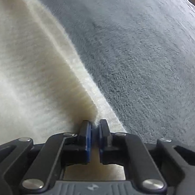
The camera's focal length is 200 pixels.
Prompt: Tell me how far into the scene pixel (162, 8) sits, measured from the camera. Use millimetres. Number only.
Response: 476

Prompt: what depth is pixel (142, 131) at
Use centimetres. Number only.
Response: 21.9

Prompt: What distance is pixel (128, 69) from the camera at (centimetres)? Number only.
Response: 26.2

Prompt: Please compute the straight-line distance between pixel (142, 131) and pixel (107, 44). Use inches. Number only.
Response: 4.9

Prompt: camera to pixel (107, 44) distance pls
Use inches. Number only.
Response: 10.6

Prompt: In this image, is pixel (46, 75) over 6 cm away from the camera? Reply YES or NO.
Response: YES

